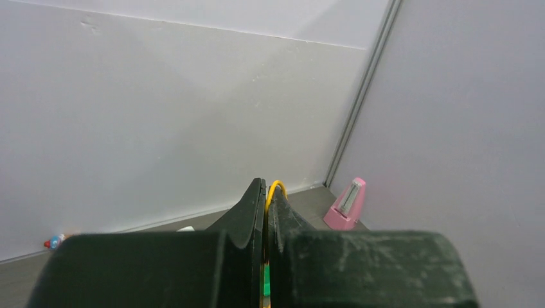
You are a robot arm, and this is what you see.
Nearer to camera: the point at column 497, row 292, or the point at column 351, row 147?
That's the point at column 497, row 292.
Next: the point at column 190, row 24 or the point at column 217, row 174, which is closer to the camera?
The point at column 190, row 24, it seems.
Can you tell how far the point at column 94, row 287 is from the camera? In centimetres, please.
About 3.0 cm.
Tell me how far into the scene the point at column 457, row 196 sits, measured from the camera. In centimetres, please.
Approximately 80.7 cm.
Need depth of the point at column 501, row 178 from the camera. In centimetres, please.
71.1 cm, roughly.
